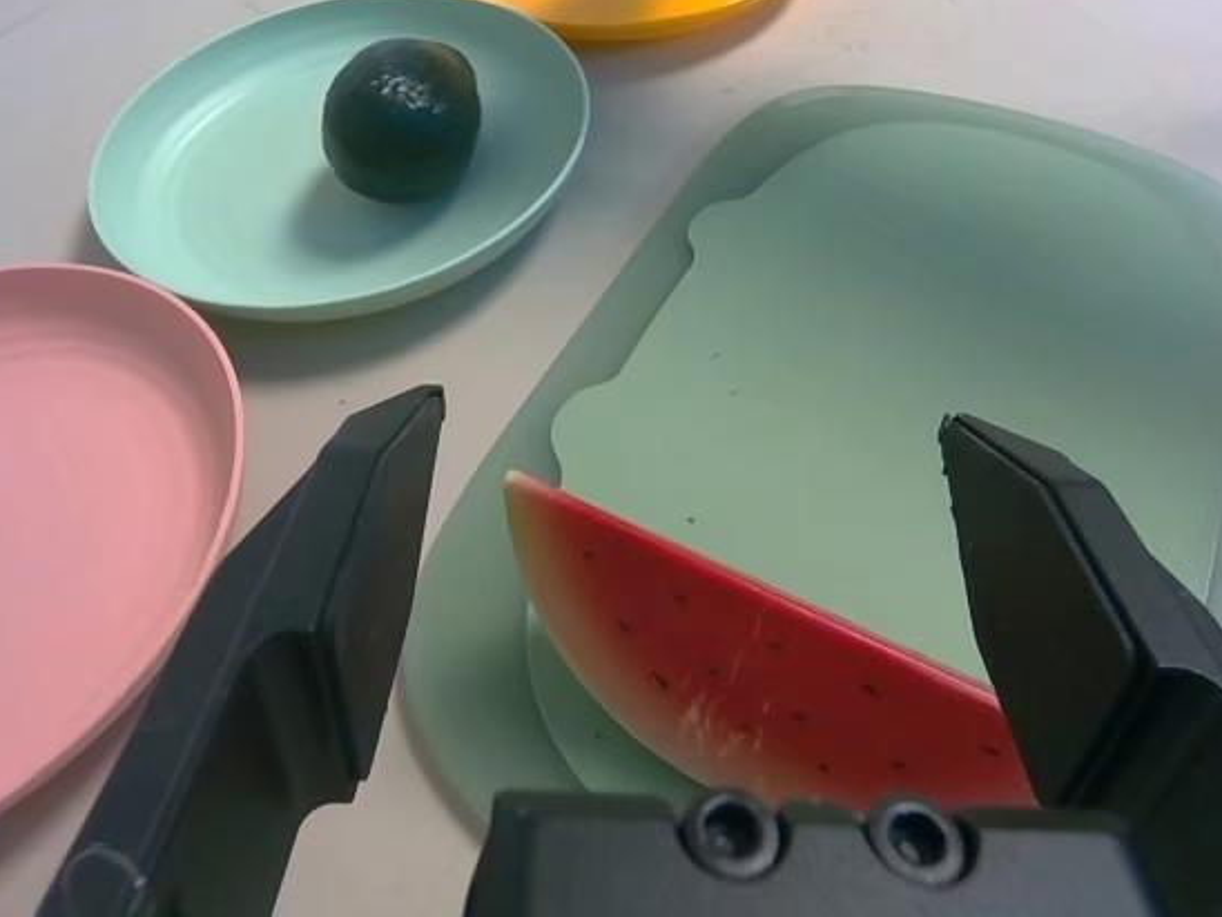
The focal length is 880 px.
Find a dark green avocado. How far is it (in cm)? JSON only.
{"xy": [404, 103], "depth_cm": 30.4}
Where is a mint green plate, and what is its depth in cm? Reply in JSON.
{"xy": [215, 192], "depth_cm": 34.0}
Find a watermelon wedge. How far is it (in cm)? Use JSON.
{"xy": [750, 688], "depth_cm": 16.9}
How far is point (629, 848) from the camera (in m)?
0.06
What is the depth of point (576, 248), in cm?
31.6
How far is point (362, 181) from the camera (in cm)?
31.7
